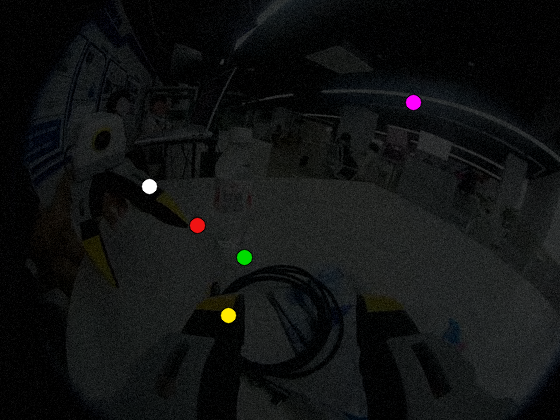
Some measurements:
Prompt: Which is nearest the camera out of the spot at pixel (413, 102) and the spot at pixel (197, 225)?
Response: The spot at pixel (197, 225) is the nearer one.

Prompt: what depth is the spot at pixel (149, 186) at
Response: Somewhere near 6.3 inches.

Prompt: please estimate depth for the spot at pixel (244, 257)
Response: Roughly 10.5 inches.

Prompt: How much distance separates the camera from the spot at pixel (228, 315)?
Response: It's about 2.9 inches away.

